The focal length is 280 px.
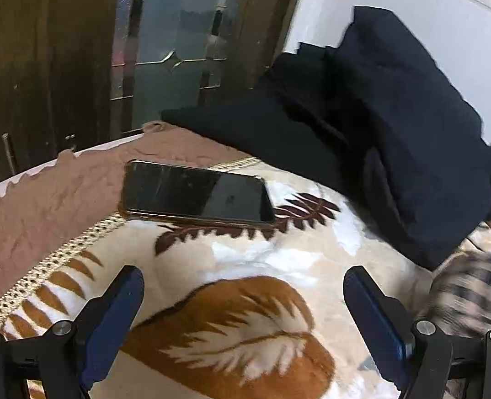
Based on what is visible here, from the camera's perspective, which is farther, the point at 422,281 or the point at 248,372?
the point at 422,281

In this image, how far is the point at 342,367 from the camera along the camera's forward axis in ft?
0.60

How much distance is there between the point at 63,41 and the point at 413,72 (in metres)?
0.66

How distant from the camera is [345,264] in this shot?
27.6 centimetres

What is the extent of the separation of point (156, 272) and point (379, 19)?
1.476 ft

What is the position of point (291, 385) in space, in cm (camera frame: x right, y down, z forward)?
(3.2, 13.2, 16.5)

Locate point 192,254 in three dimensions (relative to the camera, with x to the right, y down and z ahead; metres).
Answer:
(-0.045, 0.047, 0.234)

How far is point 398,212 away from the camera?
28.5 cm

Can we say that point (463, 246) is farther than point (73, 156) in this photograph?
Yes

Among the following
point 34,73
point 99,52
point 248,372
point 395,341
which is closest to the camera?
point 395,341

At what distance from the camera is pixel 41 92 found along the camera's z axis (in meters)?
0.48

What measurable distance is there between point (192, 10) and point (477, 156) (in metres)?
0.72

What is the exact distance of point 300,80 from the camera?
413mm

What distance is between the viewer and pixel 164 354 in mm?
162

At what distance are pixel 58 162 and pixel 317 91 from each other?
1.208ft

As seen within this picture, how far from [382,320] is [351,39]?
406 millimetres

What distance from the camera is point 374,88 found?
30.7 cm

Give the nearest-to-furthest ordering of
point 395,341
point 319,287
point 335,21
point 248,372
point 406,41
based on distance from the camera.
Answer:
1. point 395,341
2. point 248,372
3. point 319,287
4. point 406,41
5. point 335,21

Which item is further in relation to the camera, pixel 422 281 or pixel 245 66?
pixel 245 66

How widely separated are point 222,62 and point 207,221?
0.71 m

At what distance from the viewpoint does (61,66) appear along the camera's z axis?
48.1cm

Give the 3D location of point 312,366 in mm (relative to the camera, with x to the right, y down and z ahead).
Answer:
(50, 125, 179)

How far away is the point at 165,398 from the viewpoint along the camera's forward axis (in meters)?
0.14
